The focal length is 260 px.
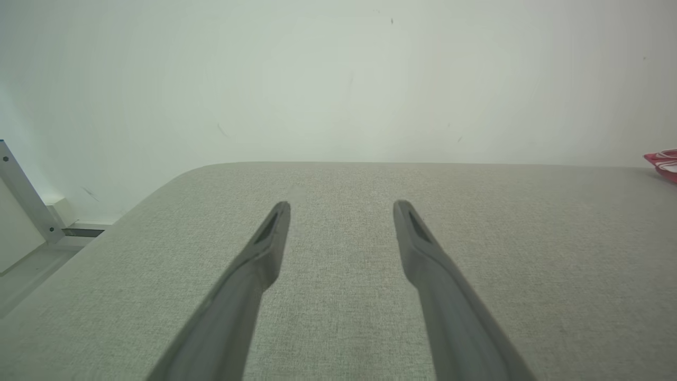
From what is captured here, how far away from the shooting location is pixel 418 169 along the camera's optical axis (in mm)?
440

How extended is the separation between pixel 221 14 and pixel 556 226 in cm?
70.2

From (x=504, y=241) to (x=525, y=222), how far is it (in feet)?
0.183

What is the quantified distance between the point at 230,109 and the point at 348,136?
0.969 ft

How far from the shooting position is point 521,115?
600mm

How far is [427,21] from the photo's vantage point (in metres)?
0.523

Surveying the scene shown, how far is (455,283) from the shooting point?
0.070m

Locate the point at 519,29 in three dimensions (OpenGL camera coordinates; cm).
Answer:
(37.9, 36.2, -51.8)

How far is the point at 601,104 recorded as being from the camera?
0.575 metres

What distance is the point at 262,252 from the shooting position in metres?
0.085

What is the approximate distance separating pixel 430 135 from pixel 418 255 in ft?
2.027

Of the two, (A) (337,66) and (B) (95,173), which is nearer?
(A) (337,66)

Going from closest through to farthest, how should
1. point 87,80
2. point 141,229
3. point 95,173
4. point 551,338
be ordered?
point 551,338, point 141,229, point 87,80, point 95,173

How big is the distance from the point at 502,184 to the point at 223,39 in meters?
0.623

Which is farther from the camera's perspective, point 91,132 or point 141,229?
point 91,132

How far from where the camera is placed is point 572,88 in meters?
0.565

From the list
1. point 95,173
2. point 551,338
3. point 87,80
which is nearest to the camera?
point 551,338

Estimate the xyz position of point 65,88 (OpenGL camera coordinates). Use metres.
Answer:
(-0.690, 0.287, -0.607)

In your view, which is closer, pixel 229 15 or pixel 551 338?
pixel 551 338

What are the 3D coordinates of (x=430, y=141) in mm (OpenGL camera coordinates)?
(231, 152, -643)

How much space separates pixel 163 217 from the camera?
0.343m

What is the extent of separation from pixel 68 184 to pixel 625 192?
51.82 inches

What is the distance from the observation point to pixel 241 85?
597 mm
